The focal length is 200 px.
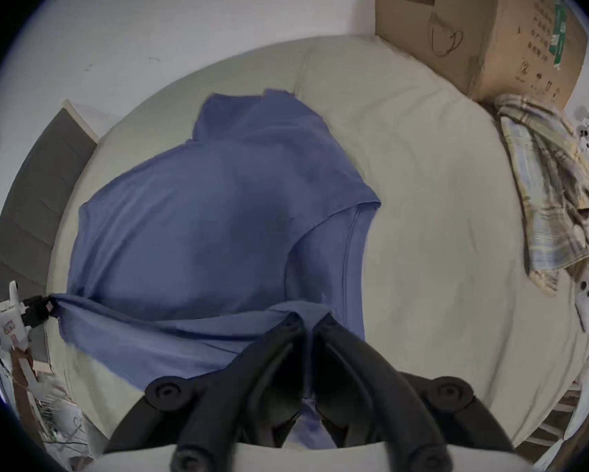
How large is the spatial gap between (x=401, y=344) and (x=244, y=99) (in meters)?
0.402

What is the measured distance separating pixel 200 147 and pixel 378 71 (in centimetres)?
38.5

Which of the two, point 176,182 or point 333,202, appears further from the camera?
point 176,182

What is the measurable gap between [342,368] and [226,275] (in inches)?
5.55

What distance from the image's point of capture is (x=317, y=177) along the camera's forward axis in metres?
0.200

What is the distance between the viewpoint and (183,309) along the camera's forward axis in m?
0.174

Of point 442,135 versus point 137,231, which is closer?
point 442,135

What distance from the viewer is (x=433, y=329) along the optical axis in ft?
0.413

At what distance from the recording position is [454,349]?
0.113 meters

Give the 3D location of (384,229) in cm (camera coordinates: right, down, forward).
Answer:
(8.3, -0.6, 16.9)

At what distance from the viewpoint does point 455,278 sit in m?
0.137

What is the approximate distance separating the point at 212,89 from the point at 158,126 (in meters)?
0.166

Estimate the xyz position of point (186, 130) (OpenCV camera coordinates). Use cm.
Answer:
(-21.3, -20.1, 31.3)

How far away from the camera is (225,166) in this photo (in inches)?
9.22

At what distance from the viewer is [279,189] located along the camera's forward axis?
200 millimetres

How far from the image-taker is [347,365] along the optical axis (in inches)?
2.42

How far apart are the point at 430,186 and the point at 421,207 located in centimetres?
3.2

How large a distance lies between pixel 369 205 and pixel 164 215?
0.251 m

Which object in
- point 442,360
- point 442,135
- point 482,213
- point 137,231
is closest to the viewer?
point 442,360

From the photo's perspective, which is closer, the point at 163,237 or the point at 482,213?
the point at 482,213

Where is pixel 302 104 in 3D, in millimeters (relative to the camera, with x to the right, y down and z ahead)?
(8, -197, 255)

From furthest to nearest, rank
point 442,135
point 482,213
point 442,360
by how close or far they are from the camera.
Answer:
point 442,135 → point 482,213 → point 442,360

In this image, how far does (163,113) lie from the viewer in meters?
0.405
